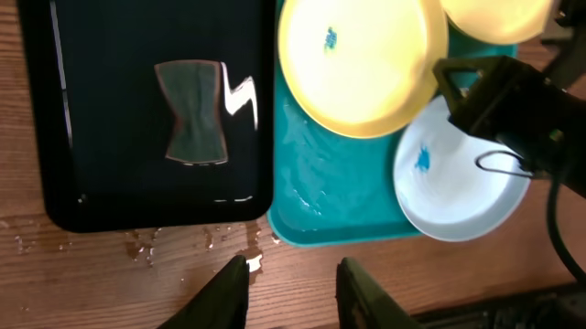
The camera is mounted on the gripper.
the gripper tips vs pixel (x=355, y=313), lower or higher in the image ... higher
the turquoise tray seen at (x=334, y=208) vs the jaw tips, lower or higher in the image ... higher
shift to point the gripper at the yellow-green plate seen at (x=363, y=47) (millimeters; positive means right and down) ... 72, -47
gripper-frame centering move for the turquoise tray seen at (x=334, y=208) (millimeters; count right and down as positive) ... 47, 126
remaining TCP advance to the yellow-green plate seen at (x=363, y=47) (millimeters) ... 264
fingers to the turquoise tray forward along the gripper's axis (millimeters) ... 218
